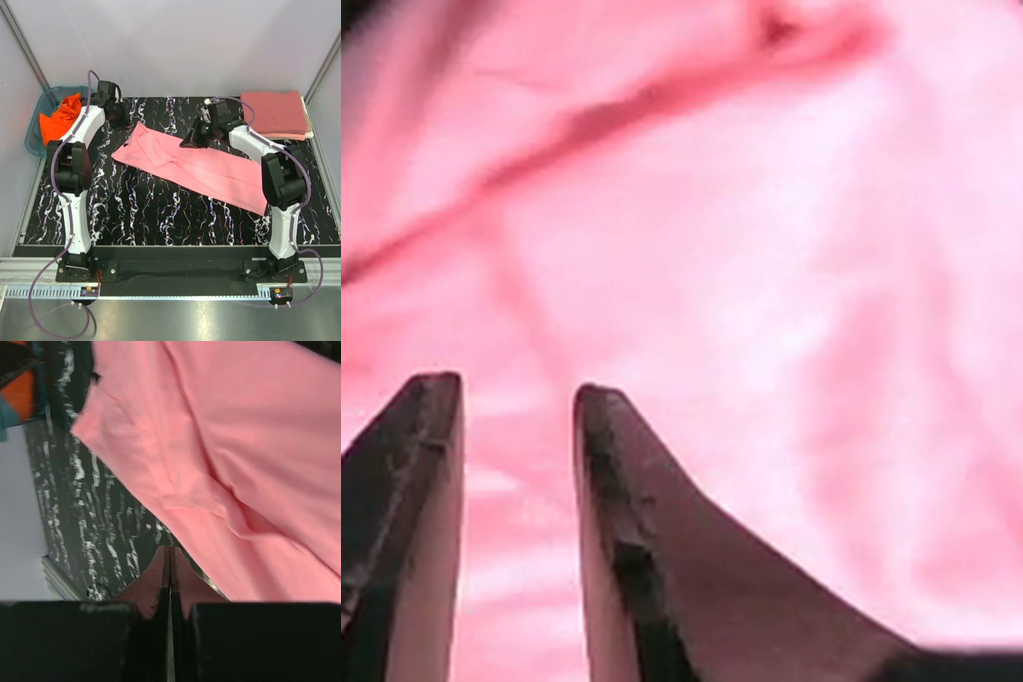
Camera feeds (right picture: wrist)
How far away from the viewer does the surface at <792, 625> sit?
0.082 meters
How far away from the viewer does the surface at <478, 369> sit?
0.228 meters
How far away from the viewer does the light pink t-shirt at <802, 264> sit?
0.247 meters
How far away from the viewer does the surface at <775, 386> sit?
0.255 meters
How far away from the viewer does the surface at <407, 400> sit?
0.131 meters
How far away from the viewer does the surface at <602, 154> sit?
0.223 meters
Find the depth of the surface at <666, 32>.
0.218 meters
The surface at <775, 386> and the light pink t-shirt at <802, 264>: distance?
0.024 meters
